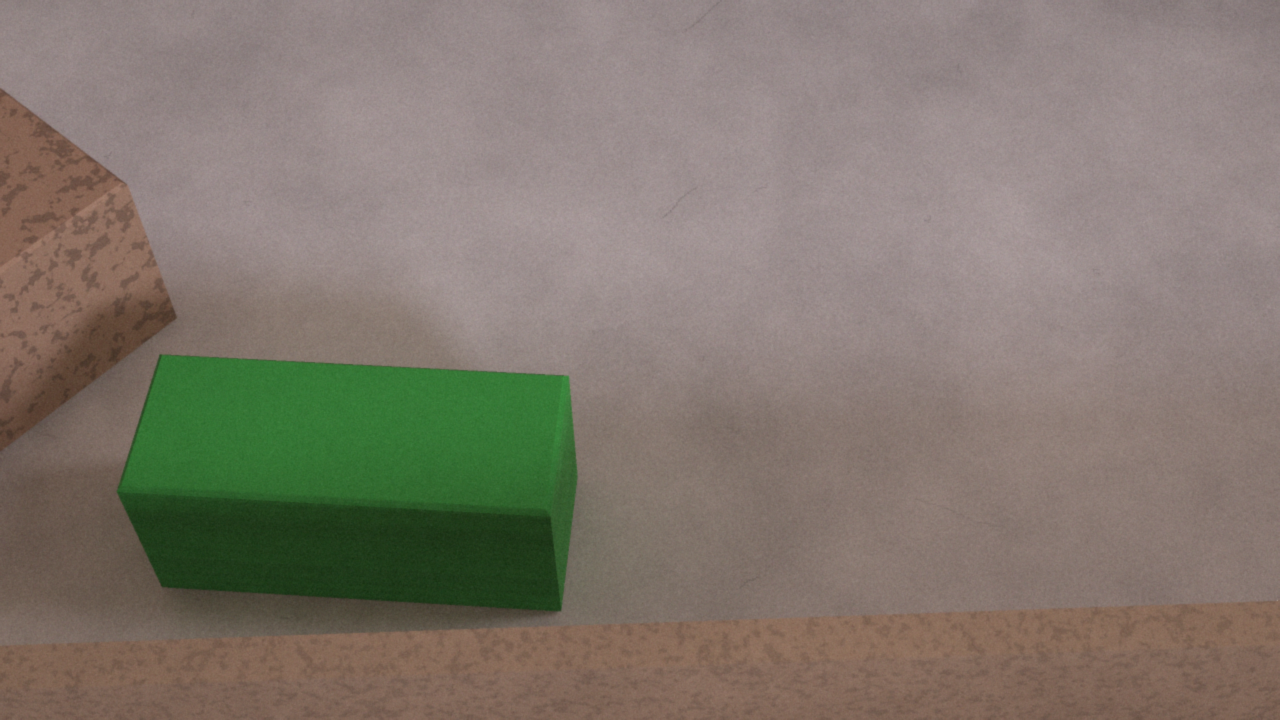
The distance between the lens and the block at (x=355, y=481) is 33 cm.
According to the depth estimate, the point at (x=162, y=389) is 34 cm from the camera.
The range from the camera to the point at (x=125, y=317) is 39 cm.
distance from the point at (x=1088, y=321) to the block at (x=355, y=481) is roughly 18 cm
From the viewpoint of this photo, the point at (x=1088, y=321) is 40 cm away.
